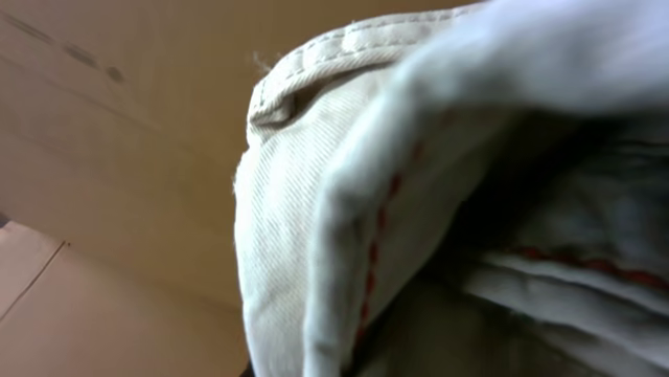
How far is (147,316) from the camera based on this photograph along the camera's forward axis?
40.42 inches

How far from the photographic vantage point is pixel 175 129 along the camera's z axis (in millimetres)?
310

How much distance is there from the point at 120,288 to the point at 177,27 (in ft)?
3.399

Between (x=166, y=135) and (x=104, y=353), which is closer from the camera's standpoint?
(x=166, y=135)

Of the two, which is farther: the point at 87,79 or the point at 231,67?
the point at 87,79

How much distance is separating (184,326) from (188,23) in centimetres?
108.5

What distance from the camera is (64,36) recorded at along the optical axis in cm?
24.8

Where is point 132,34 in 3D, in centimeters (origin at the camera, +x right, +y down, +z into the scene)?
(-13.7, -10.5, 23.2)

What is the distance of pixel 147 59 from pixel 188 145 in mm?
94

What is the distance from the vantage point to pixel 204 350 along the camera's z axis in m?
1.081

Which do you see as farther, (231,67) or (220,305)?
(220,305)

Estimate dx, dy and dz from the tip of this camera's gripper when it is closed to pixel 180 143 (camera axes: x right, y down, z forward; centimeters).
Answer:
(-14.6, -7.6, 23.1)

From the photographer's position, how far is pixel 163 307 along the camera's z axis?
105.8 cm

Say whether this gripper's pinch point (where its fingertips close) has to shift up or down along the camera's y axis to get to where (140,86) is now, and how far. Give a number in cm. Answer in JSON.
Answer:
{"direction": "up", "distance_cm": 11.6}

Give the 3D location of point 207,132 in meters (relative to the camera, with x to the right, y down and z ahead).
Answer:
(-0.110, -0.049, 0.301)

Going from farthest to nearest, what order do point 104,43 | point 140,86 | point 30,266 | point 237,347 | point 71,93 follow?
point 237,347 > point 30,266 > point 71,93 > point 140,86 > point 104,43

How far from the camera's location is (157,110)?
0.293 meters

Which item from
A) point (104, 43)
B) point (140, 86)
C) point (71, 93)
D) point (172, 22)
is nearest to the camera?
point (172, 22)

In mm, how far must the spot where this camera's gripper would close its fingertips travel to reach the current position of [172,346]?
1156

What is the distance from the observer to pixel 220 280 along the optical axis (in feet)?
2.526

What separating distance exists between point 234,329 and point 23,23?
43.08 inches

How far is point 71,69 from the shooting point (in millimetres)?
276

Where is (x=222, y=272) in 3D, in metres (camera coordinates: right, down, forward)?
(-0.229, 0.179, 0.709)

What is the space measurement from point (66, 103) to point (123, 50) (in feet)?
0.399

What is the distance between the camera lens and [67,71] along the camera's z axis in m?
0.280

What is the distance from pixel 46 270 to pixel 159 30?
103.3cm
